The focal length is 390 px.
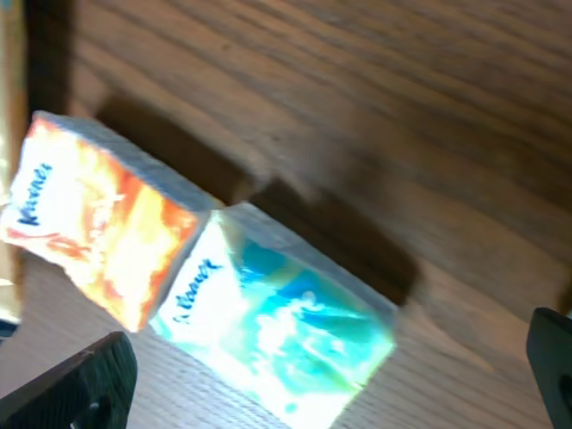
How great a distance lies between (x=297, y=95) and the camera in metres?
0.144

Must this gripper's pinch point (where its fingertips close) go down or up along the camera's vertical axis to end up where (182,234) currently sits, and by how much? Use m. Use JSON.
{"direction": "up", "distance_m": 0.028}

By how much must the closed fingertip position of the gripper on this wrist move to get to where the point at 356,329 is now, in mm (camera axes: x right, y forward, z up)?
(15, 26, -2)

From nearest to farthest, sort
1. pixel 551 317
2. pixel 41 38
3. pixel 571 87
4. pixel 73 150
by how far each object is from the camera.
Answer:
pixel 551 317 < pixel 571 87 < pixel 73 150 < pixel 41 38

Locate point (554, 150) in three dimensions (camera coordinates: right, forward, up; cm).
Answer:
(9.1, 12.3, 2.2)

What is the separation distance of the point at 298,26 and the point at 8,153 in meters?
0.120

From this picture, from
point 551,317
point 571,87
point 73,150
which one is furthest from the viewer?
point 73,150

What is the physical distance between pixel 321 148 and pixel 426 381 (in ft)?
0.325

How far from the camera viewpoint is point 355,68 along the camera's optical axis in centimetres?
13.7

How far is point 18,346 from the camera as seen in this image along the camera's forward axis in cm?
20.0

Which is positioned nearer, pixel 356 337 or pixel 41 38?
pixel 356 337

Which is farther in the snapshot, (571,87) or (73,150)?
(73,150)

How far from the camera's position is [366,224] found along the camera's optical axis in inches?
5.67

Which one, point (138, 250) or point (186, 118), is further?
point (186, 118)

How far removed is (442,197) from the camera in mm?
135

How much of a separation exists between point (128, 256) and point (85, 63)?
0.291 feet

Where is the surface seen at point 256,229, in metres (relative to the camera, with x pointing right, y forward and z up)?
(-0.010, 0.133, -0.005)

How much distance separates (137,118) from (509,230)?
0.493 feet

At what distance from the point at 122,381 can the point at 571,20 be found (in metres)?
0.167

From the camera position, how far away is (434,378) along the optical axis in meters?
0.145

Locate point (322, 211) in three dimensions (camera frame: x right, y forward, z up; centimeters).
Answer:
(1.4, 14.8, 0.1)

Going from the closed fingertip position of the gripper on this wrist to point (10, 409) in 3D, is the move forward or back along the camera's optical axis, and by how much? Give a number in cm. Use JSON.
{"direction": "back", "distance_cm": 2.9}

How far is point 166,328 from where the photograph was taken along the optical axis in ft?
0.450

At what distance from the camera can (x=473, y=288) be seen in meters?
0.137

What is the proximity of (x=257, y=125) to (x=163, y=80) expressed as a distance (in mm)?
43

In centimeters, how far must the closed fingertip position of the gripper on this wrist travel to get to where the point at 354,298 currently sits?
3.3

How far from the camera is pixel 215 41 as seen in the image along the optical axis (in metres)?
0.150
